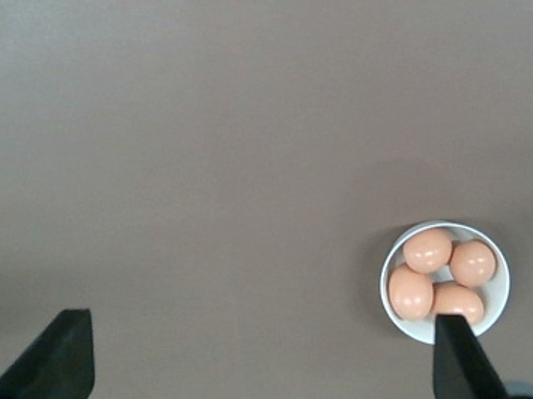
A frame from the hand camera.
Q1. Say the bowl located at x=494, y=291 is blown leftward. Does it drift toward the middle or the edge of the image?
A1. The middle

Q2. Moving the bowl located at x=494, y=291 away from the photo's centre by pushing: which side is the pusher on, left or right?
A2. Left

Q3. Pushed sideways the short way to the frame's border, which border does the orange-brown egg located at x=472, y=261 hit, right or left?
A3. Right

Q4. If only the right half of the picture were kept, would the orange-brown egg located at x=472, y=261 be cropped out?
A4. No

